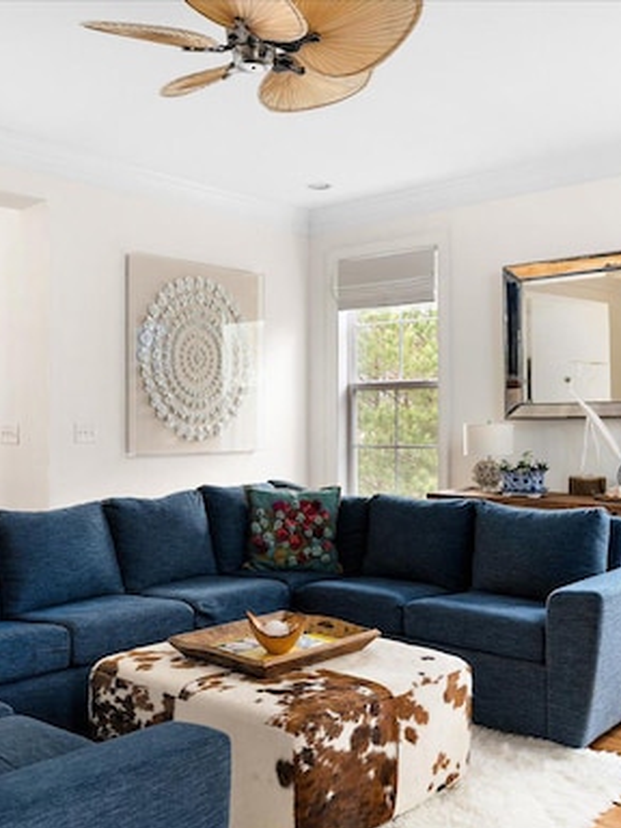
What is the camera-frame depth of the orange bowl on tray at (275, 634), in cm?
287.7
